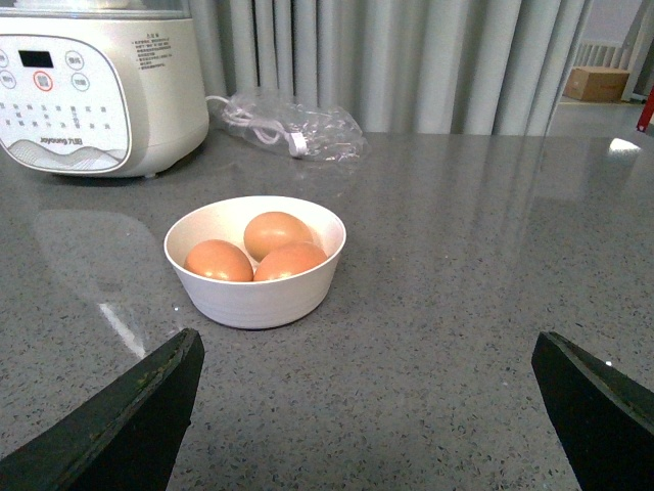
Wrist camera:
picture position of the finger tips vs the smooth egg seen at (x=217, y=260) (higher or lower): lower
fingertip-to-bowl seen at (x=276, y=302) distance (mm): 141
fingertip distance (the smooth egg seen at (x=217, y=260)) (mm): 172
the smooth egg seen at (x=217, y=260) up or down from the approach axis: down
